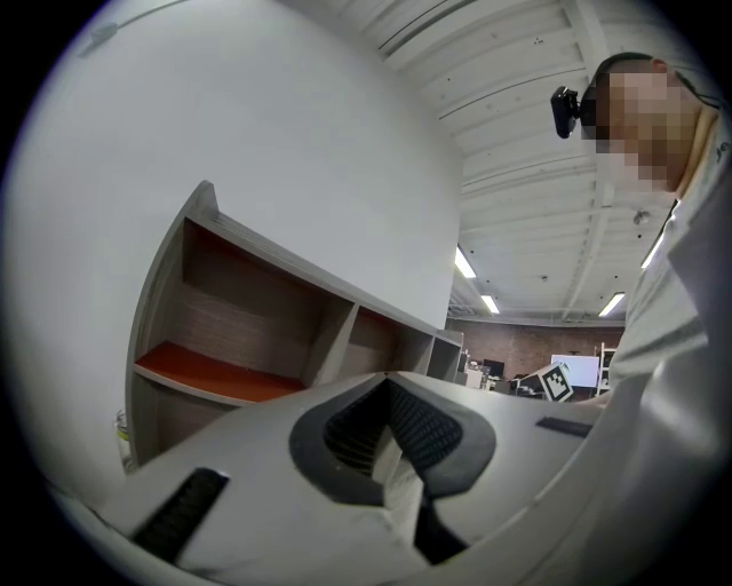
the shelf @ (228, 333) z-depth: 0.28 m
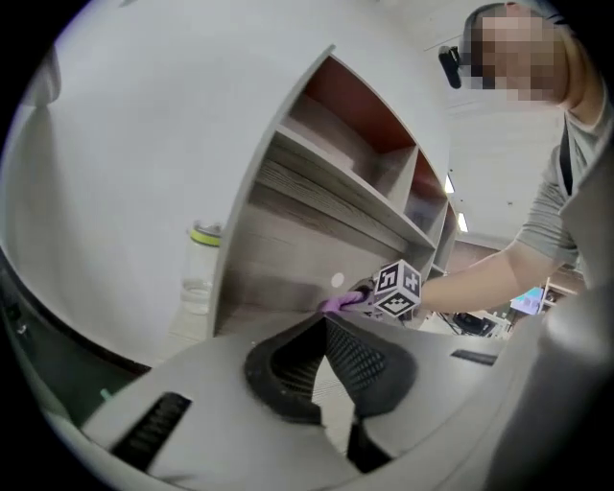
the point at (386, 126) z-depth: 0.28 m
